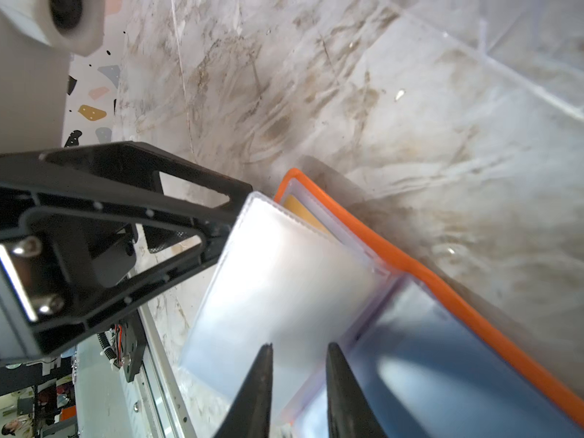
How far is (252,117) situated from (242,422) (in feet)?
0.493

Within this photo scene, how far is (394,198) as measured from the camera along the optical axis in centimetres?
9.6

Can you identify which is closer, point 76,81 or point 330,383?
point 330,383

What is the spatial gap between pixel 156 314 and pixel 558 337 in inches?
12.45

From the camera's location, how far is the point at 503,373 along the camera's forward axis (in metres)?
0.063

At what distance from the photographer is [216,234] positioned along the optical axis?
0.117m

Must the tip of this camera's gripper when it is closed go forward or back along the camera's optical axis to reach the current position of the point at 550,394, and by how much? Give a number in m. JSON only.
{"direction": "back", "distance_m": 0.033}

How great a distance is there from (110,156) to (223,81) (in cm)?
9.9

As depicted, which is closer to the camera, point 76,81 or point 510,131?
point 510,131

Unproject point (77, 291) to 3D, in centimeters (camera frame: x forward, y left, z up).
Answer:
(9.8, 8.3, -2.6)

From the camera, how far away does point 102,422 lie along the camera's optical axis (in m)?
0.436

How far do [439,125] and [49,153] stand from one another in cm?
14.8

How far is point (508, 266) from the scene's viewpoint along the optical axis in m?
0.072

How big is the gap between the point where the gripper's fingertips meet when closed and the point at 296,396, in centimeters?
1.9

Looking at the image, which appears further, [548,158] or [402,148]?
[402,148]

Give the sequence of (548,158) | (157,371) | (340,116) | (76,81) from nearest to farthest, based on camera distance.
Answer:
(548,158) → (340,116) → (157,371) → (76,81)

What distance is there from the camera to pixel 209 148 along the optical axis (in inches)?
8.03

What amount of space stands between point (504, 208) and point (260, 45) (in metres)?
0.158

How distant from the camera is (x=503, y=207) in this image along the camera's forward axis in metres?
0.073

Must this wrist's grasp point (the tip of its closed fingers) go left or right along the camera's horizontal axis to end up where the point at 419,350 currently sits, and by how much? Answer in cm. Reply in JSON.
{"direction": "right", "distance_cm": 3.8}

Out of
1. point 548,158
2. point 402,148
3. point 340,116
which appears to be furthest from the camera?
point 340,116

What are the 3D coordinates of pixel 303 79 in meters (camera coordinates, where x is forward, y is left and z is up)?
(0.133, -0.006, 0.071)

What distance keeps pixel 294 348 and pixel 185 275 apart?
57mm

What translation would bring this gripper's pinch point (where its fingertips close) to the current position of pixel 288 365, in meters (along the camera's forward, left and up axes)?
(0.003, 0.003, -0.005)

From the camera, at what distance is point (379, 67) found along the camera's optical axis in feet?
0.335

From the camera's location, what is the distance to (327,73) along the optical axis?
121 mm

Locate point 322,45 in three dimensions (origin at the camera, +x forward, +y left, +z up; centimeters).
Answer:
(12.4, -1.5, 8.3)
